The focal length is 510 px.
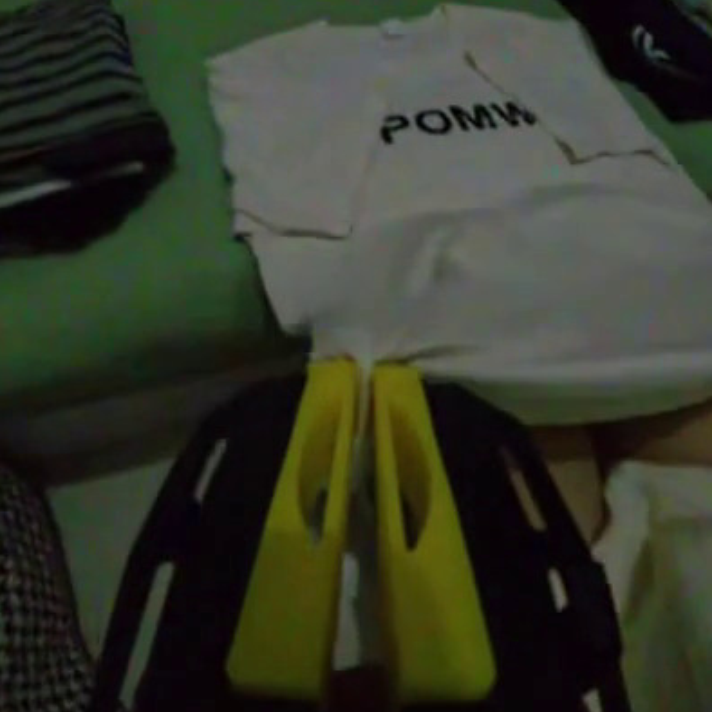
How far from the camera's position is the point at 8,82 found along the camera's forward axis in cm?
56.5

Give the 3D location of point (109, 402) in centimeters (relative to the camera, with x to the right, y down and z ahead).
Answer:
(-37.2, 6.4, 71.6)

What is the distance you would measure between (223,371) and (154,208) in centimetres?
24.7

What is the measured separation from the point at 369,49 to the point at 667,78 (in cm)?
54.8

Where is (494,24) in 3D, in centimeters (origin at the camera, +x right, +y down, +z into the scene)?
(25.3, -62.8, 83.1)

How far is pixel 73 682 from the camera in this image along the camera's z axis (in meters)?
0.751

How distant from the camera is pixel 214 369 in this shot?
28.09 inches

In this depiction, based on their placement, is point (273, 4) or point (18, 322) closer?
point (18, 322)

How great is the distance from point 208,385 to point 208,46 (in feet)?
1.892

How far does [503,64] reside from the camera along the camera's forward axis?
77.9 cm

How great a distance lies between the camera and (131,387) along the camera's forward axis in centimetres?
68.1

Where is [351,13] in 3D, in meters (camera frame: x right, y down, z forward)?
(-0.011, -0.630, 0.825)

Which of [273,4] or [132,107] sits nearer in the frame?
[132,107]

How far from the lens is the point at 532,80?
766 millimetres

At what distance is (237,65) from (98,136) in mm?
295

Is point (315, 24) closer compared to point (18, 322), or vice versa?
point (18, 322)

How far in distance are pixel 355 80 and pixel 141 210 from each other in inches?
15.27

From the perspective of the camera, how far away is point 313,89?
2.418 feet

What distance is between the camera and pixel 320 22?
80.4 cm

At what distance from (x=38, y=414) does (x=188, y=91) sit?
541 millimetres

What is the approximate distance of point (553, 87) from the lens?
76.1cm
